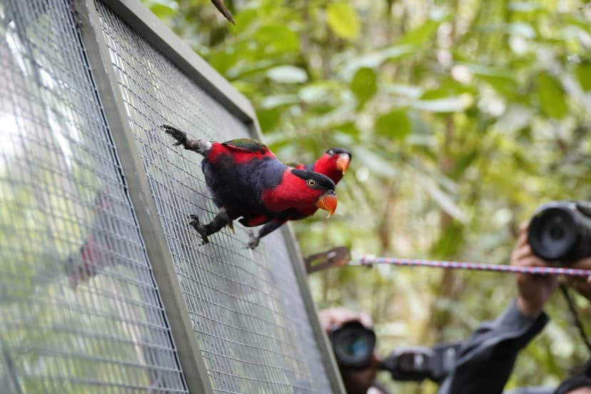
Please tell me the depth of the telephoto lens at 353,345 as seen from the camera. Use meters. Digits only. -> 1.6
How far back from the lens is point 93,50? Use meters. Digits only. -> 1.0
Work out how far the camera lens at 553,233 is from the camera's viewpoint. Use meters. Digits only. -> 1.5
Which is the far one, point 578,231 or point 68,197? -> point 578,231
